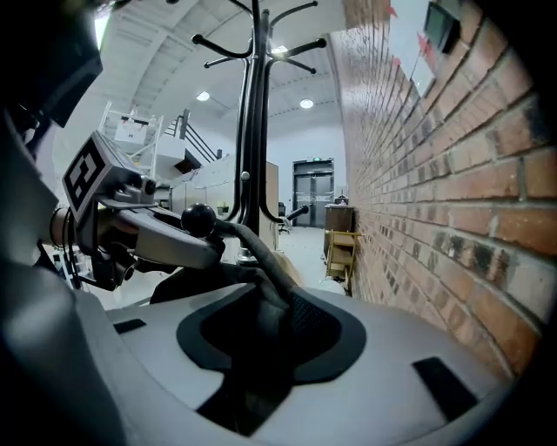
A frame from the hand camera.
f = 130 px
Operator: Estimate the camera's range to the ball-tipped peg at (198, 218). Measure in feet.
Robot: 0.2 ft, roughly.
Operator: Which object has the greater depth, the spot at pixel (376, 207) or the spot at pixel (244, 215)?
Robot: The farther one is the spot at pixel (376, 207).
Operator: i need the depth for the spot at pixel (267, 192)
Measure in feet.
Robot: Looks like 6.6 ft.
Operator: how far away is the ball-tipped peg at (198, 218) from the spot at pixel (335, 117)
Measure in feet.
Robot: Close to 19.2 ft.
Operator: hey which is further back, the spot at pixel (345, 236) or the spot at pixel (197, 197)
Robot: My answer is the spot at pixel (197, 197).
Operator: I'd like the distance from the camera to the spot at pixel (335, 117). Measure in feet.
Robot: That's 12.7 ft.
